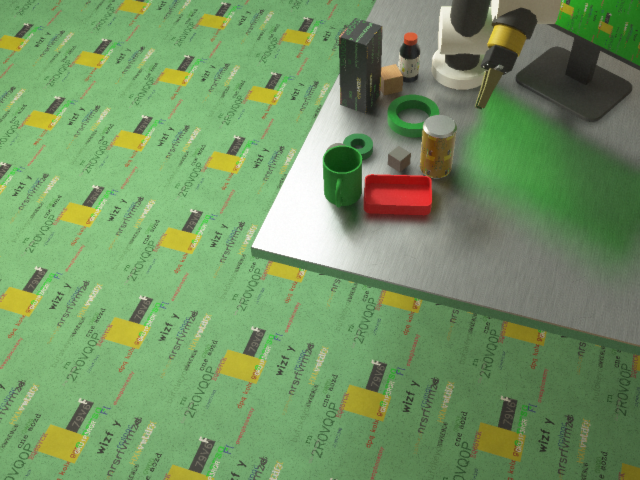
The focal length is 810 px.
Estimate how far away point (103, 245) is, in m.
2.460
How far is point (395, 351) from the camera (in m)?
2.191
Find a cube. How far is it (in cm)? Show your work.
Position in the image: (391, 80)
Edges: (392, 65), (392, 93)
Apparent size = 93 - 65 = 28 px
Real size ≈ 6.2 cm
Distance = focal length * real size / apparent size = 810 * 6.2 / 28 = 179.4 cm
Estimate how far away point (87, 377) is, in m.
2.172
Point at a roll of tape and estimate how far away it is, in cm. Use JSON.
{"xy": [407, 104], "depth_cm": 180.7}
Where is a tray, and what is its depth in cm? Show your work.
Position in the image: (397, 194)
Edges: (364, 193), (431, 195)
Apparent size = sqrt((431 - 364)^2 + (195 - 193)^2) = 67 px
Real size ≈ 13.5 cm
Distance = focal length * real size / apparent size = 810 * 13.5 / 67 = 163.2 cm
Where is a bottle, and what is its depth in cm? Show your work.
Position in the image: (409, 58)
Edges: (408, 82), (410, 32)
Apparent size = sqrt((410 - 408)^2 + (82 - 32)^2) = 50 px
Real size ≈ 11.6 cm
Distance = focal length * real size / apparent size = 810 * 11.6 / 50 = 187.9 cm
